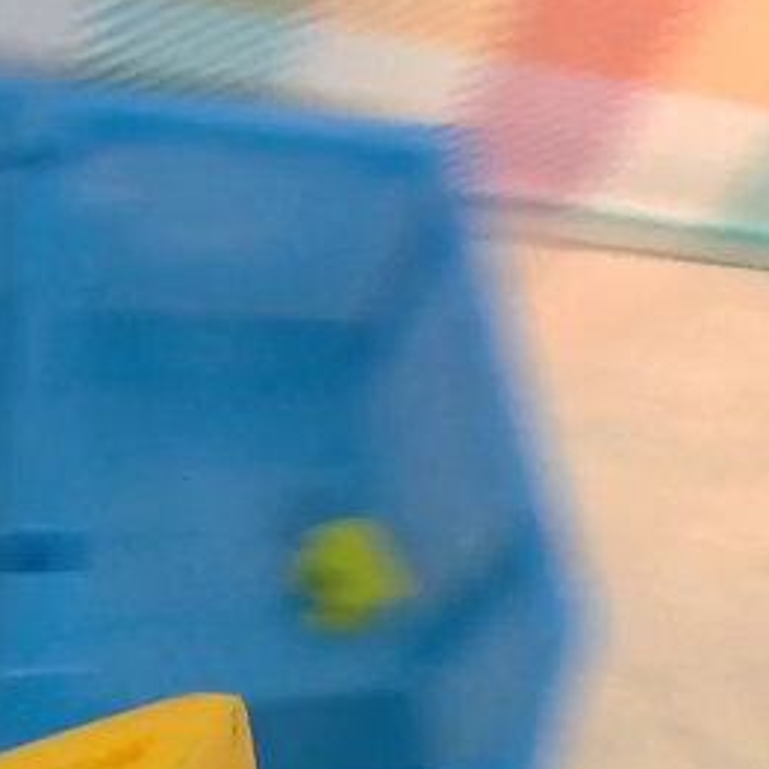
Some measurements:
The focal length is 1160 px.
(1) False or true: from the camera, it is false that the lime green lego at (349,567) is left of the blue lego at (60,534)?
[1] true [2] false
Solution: [1] true
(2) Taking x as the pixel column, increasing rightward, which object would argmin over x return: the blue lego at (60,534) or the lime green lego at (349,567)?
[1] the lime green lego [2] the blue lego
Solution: [2] the blue lego
